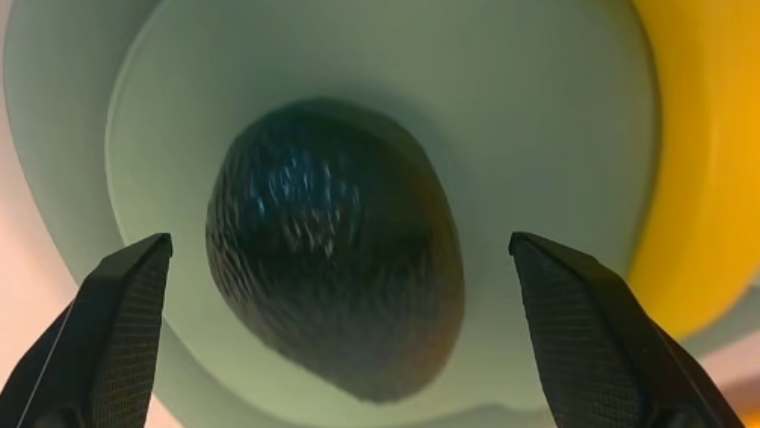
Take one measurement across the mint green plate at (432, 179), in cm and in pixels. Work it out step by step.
Actual size ≈ 17.6 cm
Edge pixels: (29, 179), (650, 179)
Apparent size = 650 - 29 = 621 px
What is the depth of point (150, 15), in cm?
14.7
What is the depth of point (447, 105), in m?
0.160
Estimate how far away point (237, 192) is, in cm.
12.6
